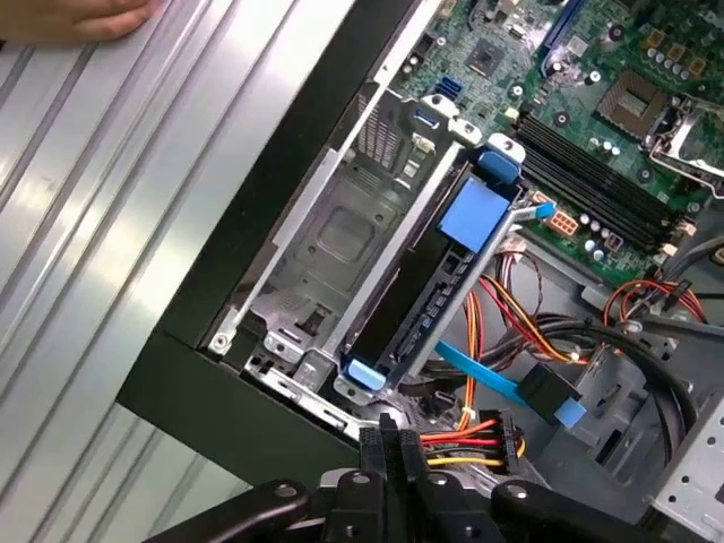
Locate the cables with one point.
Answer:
(480, 437)

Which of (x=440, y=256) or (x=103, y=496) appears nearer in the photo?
(x=440, y=256)

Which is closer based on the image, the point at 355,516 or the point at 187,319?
the point at 355,516

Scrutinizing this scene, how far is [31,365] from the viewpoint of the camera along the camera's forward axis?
0.354m

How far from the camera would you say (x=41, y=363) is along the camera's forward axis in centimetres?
35.4

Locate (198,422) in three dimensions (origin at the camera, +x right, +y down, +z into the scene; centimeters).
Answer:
(-6.6, 5.8, 17.9)

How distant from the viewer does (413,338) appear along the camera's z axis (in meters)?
0.201

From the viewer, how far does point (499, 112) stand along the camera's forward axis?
32.8 cm

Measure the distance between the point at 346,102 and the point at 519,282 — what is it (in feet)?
0.734

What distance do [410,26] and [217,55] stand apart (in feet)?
0.729

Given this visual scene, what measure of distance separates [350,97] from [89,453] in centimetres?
35.4

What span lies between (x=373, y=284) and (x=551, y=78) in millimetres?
241

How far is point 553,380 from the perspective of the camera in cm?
14.2

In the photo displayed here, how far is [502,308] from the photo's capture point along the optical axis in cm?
27.5

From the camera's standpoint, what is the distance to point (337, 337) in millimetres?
196

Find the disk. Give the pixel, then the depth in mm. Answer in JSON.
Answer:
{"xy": [422, 303], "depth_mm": 197}

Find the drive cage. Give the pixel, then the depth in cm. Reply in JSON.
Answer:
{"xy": [341, 243], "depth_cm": 34.6}

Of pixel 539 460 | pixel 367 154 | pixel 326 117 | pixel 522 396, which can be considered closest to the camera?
pixel 522 396

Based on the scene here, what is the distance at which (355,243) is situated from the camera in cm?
34.7

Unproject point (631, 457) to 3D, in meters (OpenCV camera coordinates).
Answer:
(0.194, 0.130, 0.319)
